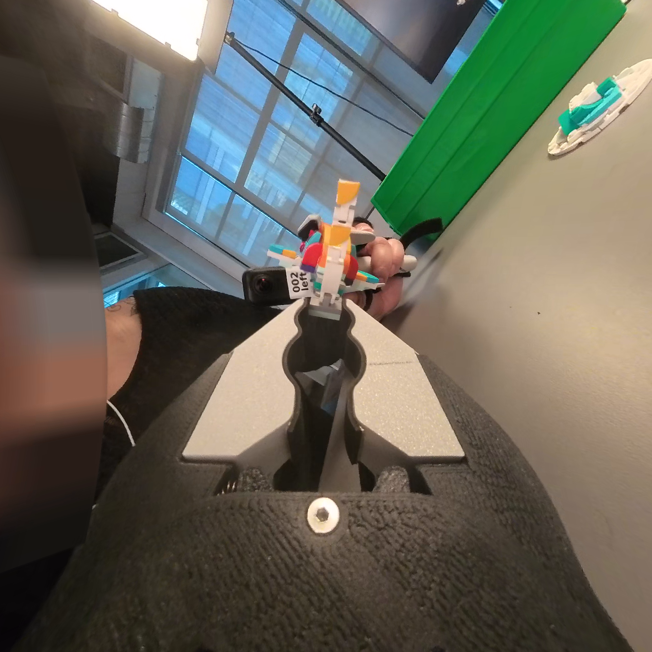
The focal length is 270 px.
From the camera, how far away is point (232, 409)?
0.076m

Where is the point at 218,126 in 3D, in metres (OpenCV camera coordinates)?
(-1.081, -2.010, 2.752)

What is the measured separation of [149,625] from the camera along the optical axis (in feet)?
0.127

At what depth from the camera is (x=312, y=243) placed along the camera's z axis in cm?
15.1

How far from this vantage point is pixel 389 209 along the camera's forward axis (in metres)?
0.351

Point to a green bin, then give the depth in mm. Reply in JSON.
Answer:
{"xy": [494, 123], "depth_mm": 307}

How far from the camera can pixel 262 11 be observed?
2.233 metres

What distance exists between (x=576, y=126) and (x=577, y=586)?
0.291 m

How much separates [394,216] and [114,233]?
3.711 meters

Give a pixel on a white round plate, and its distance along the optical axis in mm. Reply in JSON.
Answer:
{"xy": [561, 144], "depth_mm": 218}

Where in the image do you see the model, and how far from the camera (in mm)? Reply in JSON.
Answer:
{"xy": [331, 257], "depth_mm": 122}

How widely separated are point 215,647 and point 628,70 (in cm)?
35.3

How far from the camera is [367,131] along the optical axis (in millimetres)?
2492

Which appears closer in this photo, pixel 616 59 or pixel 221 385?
pixel 221 385

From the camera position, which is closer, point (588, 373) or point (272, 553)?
point (272, 553)

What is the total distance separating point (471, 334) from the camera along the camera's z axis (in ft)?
0.596

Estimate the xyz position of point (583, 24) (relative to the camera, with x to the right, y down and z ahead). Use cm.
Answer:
(25.3, -29.6, 26.8)

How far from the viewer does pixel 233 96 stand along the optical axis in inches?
102.00

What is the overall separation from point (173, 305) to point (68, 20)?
9.117 ft
